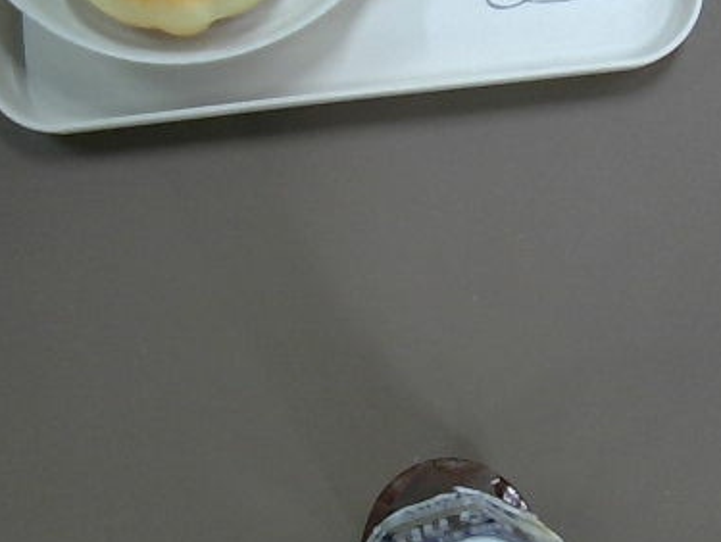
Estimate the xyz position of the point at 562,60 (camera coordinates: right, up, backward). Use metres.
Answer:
(0.087, 0.090, -0.378)

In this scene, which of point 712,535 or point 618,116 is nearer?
point 712,535

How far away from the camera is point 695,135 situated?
371 millimetres

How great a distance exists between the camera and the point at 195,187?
388 millimetres

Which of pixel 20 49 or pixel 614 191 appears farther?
pixel 20 49

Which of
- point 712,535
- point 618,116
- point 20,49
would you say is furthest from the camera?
point 20,49

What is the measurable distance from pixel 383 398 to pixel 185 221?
114 millimetres

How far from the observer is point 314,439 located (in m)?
0.371

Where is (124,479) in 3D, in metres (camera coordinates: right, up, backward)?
(-0.098, -0.087, -0.376)

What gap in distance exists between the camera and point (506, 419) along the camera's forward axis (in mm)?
365

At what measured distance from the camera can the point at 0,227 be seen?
1.290 feet

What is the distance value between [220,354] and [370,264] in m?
0.074

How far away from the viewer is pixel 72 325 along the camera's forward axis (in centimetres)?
38.6

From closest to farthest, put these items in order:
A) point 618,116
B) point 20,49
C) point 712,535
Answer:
point 712,535 → point 618,116 → point 20,49

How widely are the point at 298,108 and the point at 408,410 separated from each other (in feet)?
0.452

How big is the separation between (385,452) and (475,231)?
0.328 feet

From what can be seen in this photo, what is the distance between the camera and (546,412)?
1.193 feet

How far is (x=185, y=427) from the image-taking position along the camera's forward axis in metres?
0.376

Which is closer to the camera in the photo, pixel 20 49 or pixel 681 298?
pixel 681 298

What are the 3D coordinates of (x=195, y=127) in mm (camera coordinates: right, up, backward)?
(-71, 62, -391)

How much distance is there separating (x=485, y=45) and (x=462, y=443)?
0.170m

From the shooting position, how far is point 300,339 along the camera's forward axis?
37.6cm
